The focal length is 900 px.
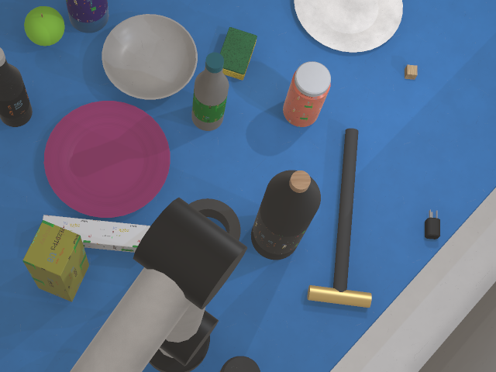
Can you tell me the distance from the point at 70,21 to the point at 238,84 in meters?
0.342

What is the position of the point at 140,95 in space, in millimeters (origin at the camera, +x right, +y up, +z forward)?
(-199, 168, 1666)

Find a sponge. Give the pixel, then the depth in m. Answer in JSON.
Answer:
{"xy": [237, 52], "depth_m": 1.705}

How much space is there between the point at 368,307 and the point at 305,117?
1.190ft

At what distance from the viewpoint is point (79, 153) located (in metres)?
1.637

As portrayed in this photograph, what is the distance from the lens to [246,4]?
5.823ft

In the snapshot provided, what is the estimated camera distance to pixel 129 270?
158.0cm

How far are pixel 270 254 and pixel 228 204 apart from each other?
129mm

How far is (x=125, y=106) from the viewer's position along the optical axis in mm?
1662

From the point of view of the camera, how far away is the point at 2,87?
1502 millimetres

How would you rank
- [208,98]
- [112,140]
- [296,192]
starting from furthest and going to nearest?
[112,140] → [208,98] → [296,192]

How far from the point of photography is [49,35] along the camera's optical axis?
1.655 m

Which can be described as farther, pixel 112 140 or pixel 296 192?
pixel 112 140

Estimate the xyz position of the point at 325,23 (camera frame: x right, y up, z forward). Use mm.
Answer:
(154, 321, 1773)

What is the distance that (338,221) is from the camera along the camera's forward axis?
1.632 metres

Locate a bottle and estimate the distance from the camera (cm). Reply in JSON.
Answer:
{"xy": [210, 94], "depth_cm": 153.9}

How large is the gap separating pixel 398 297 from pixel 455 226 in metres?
0.635

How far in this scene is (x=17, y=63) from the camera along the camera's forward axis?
168.7 centimetres

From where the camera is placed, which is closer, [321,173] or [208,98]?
[208,98]
